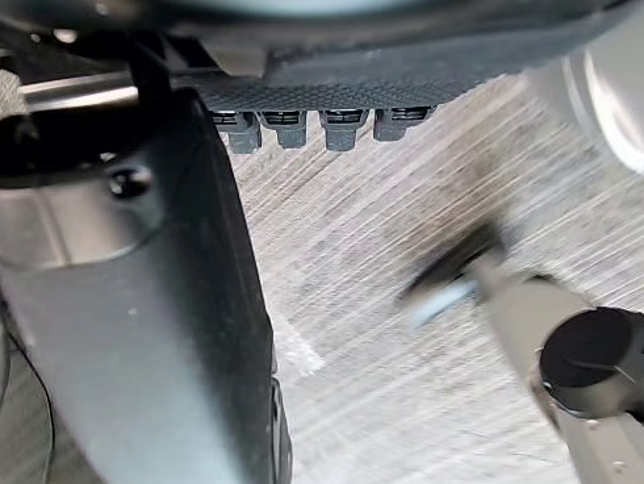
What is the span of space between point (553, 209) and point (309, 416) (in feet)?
1.906

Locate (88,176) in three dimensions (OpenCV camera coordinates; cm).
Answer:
(-2.5, -0.7, 4.1)

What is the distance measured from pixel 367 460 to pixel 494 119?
0.690 m

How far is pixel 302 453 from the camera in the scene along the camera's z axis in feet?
2.815

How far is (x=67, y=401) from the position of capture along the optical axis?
0.174 ft

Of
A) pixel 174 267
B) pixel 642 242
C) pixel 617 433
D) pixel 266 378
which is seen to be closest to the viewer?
pixel 174 267

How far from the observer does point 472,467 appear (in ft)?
2.608

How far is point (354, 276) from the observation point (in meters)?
0.676

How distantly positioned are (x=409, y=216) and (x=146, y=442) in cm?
58.3

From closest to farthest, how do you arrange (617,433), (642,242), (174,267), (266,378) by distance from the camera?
1. (174,267)
2. (266,378)
3. (617,433)
4. (642,242)

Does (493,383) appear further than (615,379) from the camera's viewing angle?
Yes

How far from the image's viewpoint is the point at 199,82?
0.229 ft

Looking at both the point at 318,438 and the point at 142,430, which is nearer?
the point at 142,430

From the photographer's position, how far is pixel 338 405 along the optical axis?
0.793 m

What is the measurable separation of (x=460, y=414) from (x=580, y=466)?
0.432m

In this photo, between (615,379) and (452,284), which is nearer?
(615,379)

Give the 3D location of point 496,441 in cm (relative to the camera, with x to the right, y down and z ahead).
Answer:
(31.6, 36.2, 76.2)

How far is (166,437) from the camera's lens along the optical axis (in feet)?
0.201

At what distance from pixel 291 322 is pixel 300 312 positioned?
0.098 ft

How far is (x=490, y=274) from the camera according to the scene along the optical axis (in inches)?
23.64

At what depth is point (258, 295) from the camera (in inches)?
3.18

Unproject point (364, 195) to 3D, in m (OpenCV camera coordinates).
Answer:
(0.065, -0.072, 0.614)

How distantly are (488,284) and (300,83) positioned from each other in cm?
58.8
